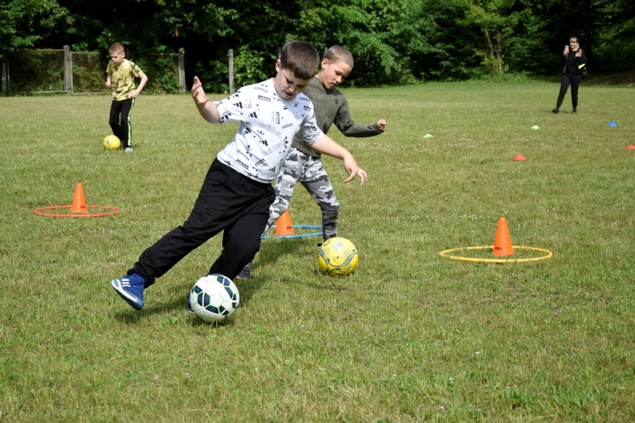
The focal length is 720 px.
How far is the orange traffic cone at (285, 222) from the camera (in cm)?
778.9
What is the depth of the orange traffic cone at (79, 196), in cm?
866.4
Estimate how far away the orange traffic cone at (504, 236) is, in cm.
681.6
